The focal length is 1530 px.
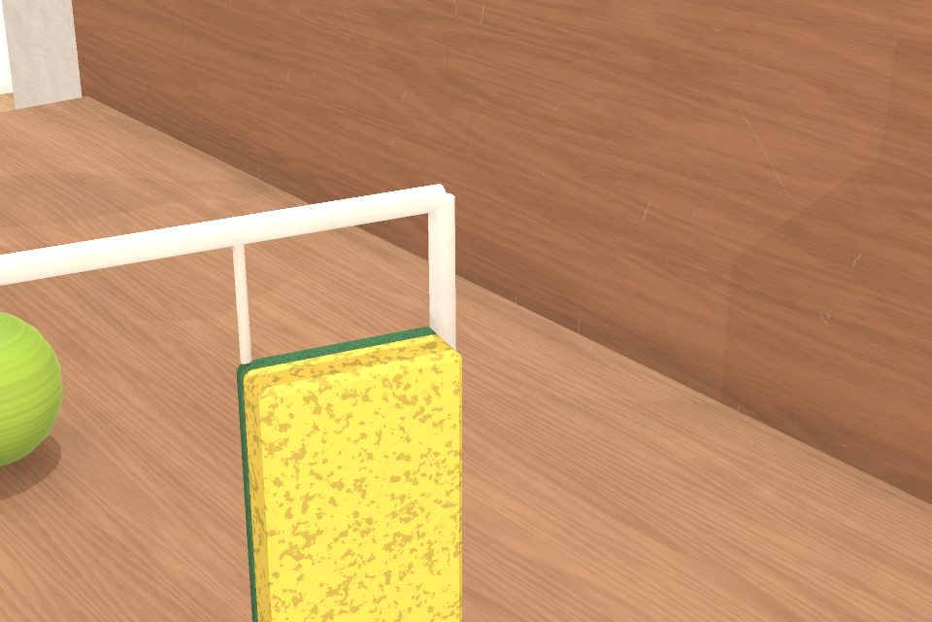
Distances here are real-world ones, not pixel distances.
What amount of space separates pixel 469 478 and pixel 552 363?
0.442ft

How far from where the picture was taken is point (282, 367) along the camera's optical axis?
0.490m

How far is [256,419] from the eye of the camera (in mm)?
482

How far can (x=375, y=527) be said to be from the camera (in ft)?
1.673

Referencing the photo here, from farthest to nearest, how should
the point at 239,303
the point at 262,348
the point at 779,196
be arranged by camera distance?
the point at 262,348 > the point at 779,196 > the point at 239,303

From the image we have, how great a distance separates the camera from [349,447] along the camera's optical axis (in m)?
0.494

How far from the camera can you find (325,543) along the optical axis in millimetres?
504

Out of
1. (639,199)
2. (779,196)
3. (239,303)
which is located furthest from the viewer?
(639,199)

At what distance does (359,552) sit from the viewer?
0.511m

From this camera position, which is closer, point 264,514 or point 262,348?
point 264,514

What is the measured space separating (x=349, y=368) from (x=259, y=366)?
29mm

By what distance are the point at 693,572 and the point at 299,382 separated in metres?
0.252

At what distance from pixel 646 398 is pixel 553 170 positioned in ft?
0.477

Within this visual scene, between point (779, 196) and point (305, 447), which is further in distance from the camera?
point (779, 196)

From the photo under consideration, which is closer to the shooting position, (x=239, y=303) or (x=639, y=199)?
(x=239, y=303)

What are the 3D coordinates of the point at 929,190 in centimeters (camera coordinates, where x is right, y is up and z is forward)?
(20.2, 5.2, 66.9)

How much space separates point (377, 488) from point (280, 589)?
4.6 cm

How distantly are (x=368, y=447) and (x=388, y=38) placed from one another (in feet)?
1.691

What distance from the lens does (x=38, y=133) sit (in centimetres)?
125.4

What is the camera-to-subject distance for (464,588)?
651 mm

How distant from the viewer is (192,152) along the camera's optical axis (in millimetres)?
1207

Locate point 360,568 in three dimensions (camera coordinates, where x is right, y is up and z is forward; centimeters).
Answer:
(-3.5, -8.6, 51.3)

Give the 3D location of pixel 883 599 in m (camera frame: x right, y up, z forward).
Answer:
(0.175, -0.121, 0.643)
